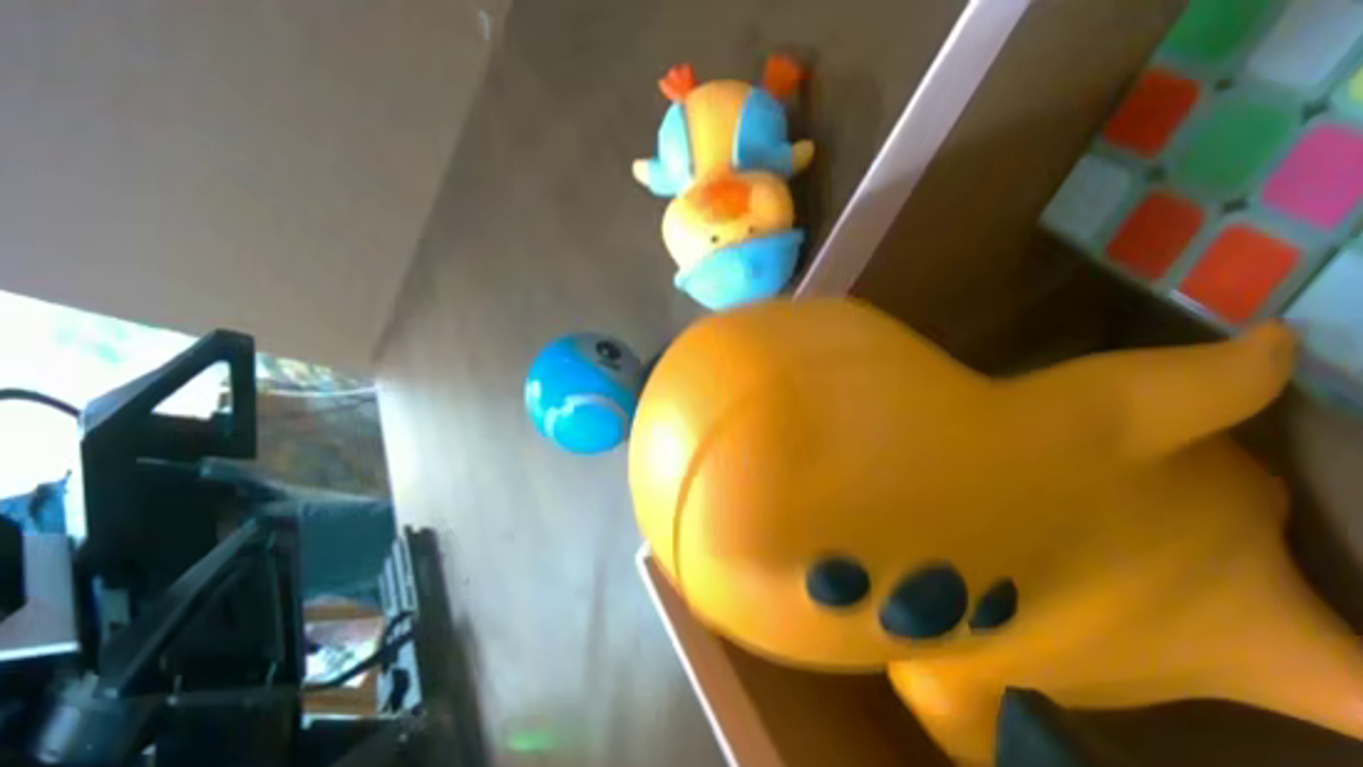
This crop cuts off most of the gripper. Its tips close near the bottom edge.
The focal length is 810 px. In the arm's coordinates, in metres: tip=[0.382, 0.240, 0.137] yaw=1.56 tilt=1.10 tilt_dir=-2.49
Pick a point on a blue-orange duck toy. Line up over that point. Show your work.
Blue-orange duck toy: at (726, 162)
Where the gripper would land: (1204, 744)
Error right in the picture ≈ -0.124 m
Error up in the picture ≈ 0.223 m
Picture right, in the arm's axes = (cos(yaw), sin(yaw)) = (cos(1.56), sin(1.56)) = (0.011, 1.000)
Picture up, in the arm's axes = (-sin(yaw), cos(yaw)) = (-1.000, 0.011)
Move = error right × picture right + error up × picture up = -0.124 × (0.011, 1.000) + 0.223 × (-1.000, 0.011) = (-0.224, -0.122) m
Target = tip + move = (0.382, 0.240) + (-0.224, -0.122) = (0.158, 0.118) m
Length of the move = √((-0.224)² + (-0.122)²) = 0.255 m
Already lined up (within 0.02 m)? 0.255 ≥ 0.02, so no
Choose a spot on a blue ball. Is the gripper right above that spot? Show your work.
Blue ball: at (589, 373)
Where the gripper would land: (1204, 744)
Error right in the picture ≈ -0.221 m
Error up in the picture ≈ 0.162 m
Picture right, in the arm's axes = (cos(yaw), sin(yaw)) = (cos(1.56), sin(1.56)) = (0.011, 1.000)
Picture up, in the arm's axes = (-sin(yaw), cos(yaw)) = (-1.000, 0.011)
Move = error right × picture right + error up × picture up = -0.221 × (0.011, 1.000) + 0.162 × (-1.000, 0.011) = (-0.164, -0.219) m
Target = tip + move = (0.382, 0.240) + (-0.164, -0.219) = (0.218, 0.021) m
Length of the move = √((-0.164)² + (-0.219)²) = 0.274 m
Lined up (within 0.02 m)? 0.274 ≥ 0.02, so no
